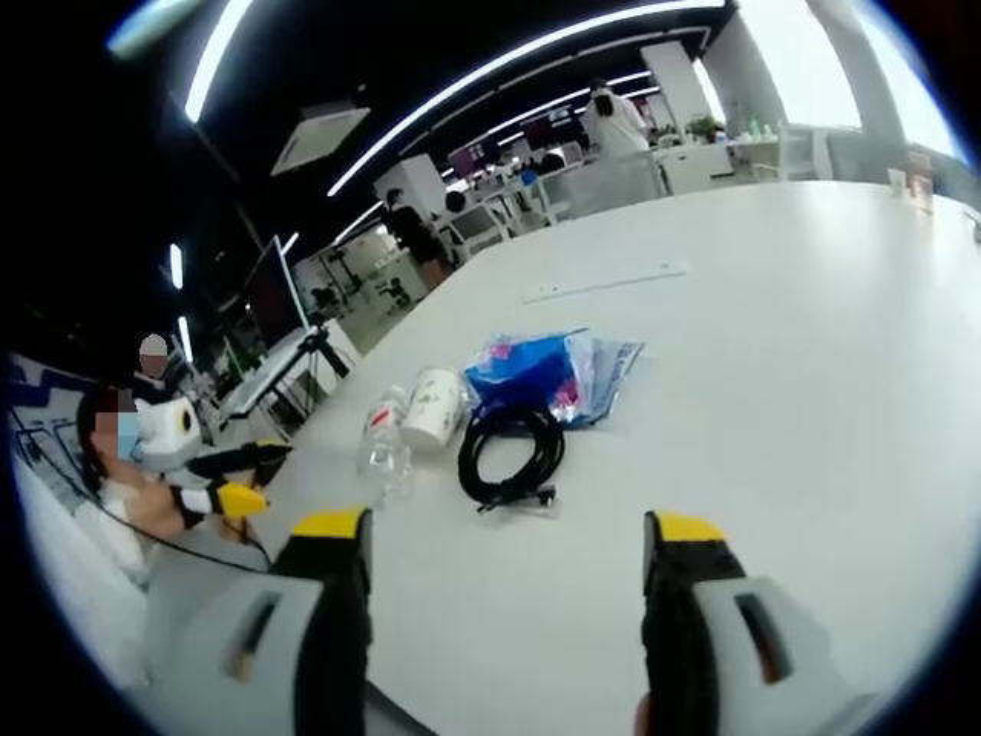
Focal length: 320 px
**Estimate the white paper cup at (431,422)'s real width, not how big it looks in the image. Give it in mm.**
54 mm

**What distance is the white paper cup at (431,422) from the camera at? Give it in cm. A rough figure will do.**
32 cm

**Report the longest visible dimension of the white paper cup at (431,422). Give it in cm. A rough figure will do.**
9 cm

